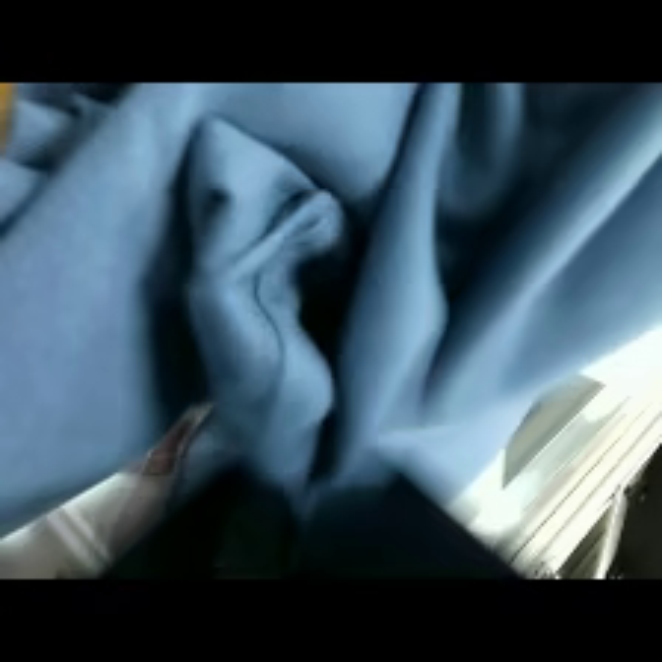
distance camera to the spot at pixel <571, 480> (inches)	17.2
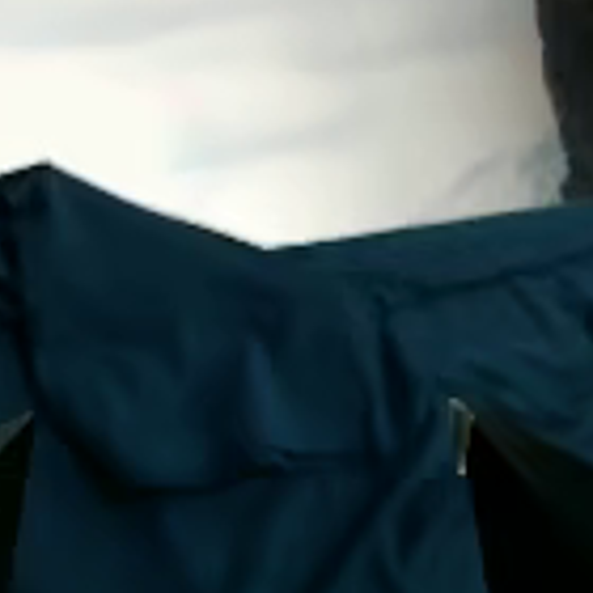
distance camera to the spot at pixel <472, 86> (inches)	23.5
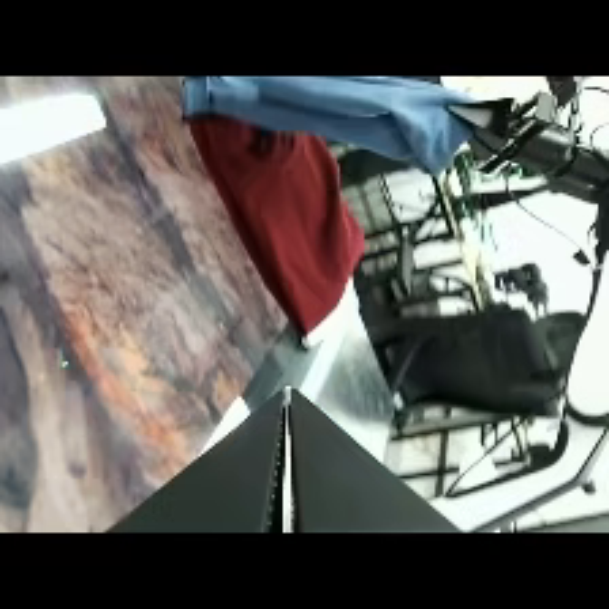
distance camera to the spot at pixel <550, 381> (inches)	65.2
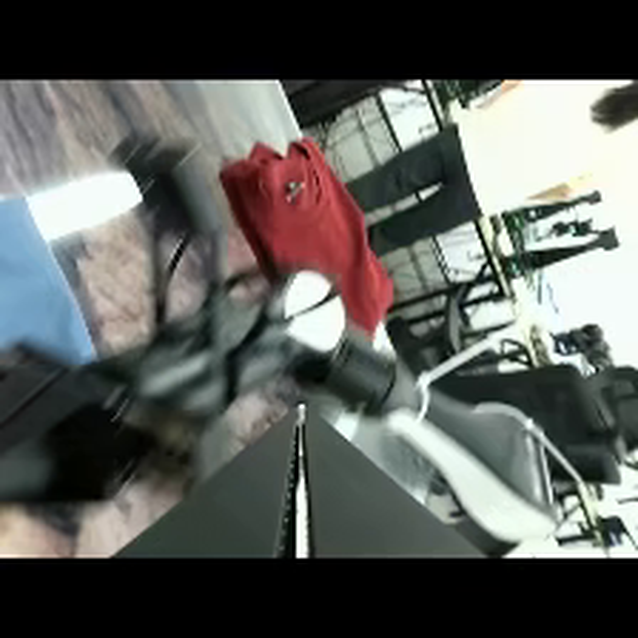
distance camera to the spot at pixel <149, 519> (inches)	23.4
